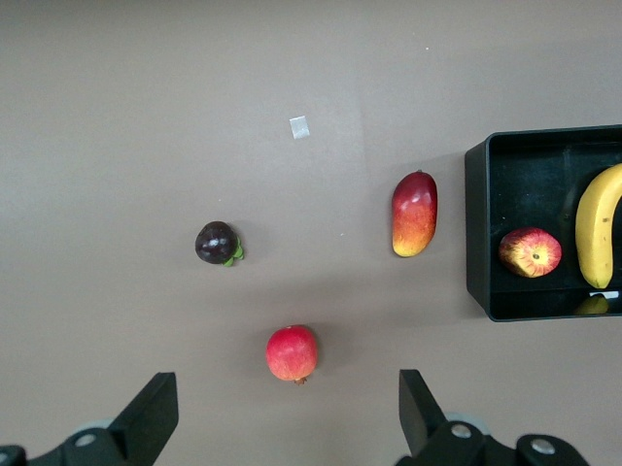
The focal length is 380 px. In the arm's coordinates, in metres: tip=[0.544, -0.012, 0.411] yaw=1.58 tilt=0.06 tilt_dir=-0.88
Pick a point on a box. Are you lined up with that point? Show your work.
Box: at (476, 233)
Where the gripper would land: (319, 244)
Gap right in the picture ≈ 0.216 m
Gap up in the picture ≈ 0.019 m
Picture right, in the arm's axes = (cos(yaw), sin(yaw)) = (cos(1.58), sin(1.58)) = (-0.009, 1.000)
Picture up, in the arm's axes = (-sin(yaw), cos(yaw)) = (-1.000, -0.009)
Move = gap right × picture right + gap up × picture up = 0.216 × (-0.009, 1.000) + 0.019 × (-1.000, -0.009) = (-0.021, 0.216) m
Target = tip + move = (0.544, -0.012) + (-0.021, 0.216) = (0.523, 0.204) m
Distance to move = √((-0.021)² + 0.216²) = 0.217 m
Lined up (within 0.02 m)? 0.217 ≥ 0.02, so no
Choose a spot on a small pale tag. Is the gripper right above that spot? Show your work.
Small pale tag: at (299, 127)
Where the gripper would land: (319, 244)
Gap right in the picture ≈ -0.026 m
Gap up in the picture ≈ 0.174 m
Picture right, in the arm's axes = (cos(yaw), sin(yaw)) = (cos(1.58), sin(1.58)) = (-0.009, 1.000)
Picture up, in the arm's axes = (-sin(yaw), cos(yaw)) = (-1.000, -0.009)
Move = gap right × picture right + gap up × picture up = -0.026 × (-0.009, 1.000) + 0.174 × (-1.000, -0.009) = (-0.174, -0.028) m
Target = tip + move = (0.544, -0.012) + (-0.174, -0.028) = (0.370, -0.040) m
Distance to move = √((-0.174)² + (-0.028)²) = 0.176 m
Lined up (within 0.02 m)? 0.176 ≥ 0.02, so no
